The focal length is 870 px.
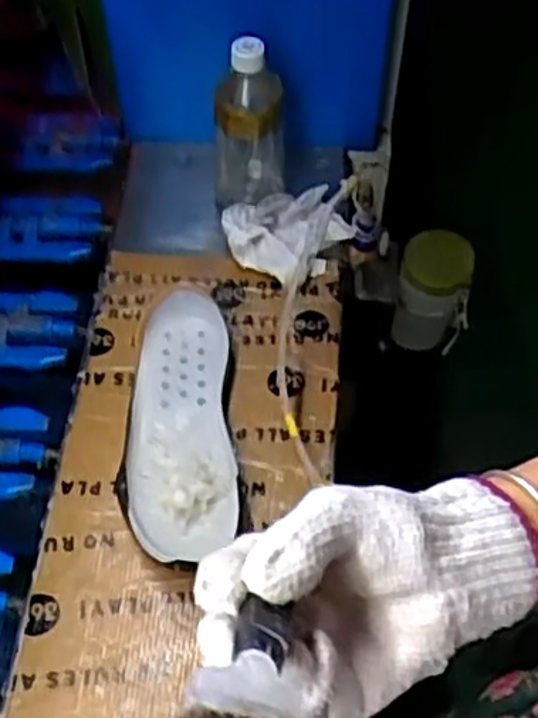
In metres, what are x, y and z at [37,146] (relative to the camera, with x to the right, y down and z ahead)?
(-0.254, -0.231, 0.963)

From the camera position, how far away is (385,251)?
0.933 metres

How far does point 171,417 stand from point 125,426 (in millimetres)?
41

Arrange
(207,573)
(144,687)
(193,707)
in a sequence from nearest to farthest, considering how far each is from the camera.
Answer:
(193,707)
(207,573)
(144,687)

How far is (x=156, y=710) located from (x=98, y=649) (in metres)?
0.063

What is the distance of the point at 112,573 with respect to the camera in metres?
0.679

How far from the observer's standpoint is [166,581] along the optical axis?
67.5cm

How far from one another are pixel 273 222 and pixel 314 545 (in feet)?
1.799

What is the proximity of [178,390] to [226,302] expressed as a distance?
11.2 cm

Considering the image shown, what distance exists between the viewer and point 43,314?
0.855 meters

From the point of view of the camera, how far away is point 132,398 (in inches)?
29.47

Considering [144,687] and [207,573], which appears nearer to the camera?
[207,573]

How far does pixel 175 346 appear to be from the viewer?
2.541 feet

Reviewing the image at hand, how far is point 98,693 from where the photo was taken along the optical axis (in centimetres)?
62.8

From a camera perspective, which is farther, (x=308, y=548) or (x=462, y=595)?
(x=462, y=595)

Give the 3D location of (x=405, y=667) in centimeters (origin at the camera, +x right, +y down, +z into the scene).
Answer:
(5.4, 12.2, 34.3)

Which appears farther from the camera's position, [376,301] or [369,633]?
[376,301]

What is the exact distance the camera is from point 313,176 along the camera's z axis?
884mm

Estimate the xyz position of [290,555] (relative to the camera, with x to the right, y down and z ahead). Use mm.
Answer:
(7, 70, 307)

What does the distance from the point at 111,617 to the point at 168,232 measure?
381mm

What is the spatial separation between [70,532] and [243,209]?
335mm

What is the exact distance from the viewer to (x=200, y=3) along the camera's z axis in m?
0.862

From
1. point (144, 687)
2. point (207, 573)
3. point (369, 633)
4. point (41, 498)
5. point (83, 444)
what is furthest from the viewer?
point (41, 498)
